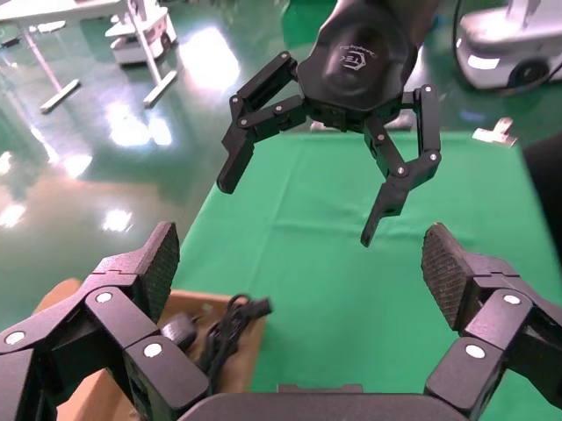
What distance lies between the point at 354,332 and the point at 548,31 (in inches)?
83.14

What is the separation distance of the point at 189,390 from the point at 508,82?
247.8 cm

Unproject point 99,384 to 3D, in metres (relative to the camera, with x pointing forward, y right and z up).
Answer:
(0.457, -0.221, -0.212)

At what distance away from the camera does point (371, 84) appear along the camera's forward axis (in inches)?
9.60

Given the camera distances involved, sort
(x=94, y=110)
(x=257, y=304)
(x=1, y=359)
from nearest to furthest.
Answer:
(x=1, y=359)
(x=257, y=304)
(x=94, y=110)

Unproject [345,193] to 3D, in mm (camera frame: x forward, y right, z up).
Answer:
(709, 119, 31)

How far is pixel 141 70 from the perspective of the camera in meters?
3.241

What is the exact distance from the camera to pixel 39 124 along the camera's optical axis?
2811 mm

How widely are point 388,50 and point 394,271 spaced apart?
15.57 inches

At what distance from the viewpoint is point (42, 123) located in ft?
9.294

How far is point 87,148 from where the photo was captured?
2.463 metres

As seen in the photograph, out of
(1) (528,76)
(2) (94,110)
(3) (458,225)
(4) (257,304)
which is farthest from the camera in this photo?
(2) (94,110)

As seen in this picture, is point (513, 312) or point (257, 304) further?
point (257, 304)

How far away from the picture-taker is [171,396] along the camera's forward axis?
0.075 m

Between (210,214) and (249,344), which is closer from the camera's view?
(249,344)

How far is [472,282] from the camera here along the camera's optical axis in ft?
0.387

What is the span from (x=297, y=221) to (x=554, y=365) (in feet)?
1.900

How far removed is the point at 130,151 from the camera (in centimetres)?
236.1

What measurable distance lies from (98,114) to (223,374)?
9.100 feet

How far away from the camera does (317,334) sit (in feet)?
1.704

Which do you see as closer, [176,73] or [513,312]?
[513,312]

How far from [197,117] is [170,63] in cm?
102.7

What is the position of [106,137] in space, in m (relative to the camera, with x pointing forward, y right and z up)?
(2.533, -1.162, 0.488)
